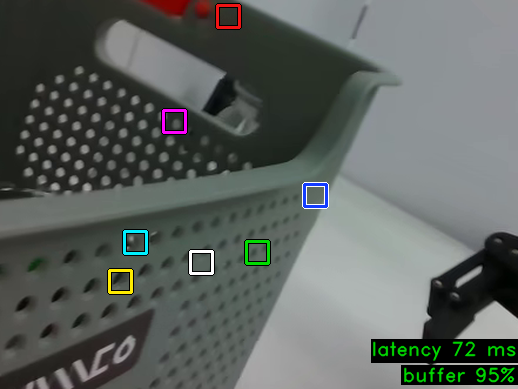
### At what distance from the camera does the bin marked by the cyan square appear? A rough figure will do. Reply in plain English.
Measured from the camera, the bin marked by the cyan square is 184 millimetres away.

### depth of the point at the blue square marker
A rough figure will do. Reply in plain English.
From where the picture was taken, the point at the blue square marker is about 296 millimetres away.

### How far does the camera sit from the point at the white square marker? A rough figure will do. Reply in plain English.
The camera is separated from the point at the white square marker by 224 millimetres.

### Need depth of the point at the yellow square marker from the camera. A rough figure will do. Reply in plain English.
The point at the yellow square marker is at a depth of 188 millimetres.

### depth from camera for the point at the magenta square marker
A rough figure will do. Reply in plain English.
The point at the magenta square marker appears at a camera distance of 389 millimetres.

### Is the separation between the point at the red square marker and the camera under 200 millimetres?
no

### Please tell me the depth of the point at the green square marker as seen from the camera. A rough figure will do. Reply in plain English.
In this image, the depth of the point at the green square marker is roughly 266 millimetres.

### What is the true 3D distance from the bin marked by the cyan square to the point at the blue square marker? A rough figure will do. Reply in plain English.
The distance from the bin marked by the cyan square to the point at the blue square marker is 125 millimetres.

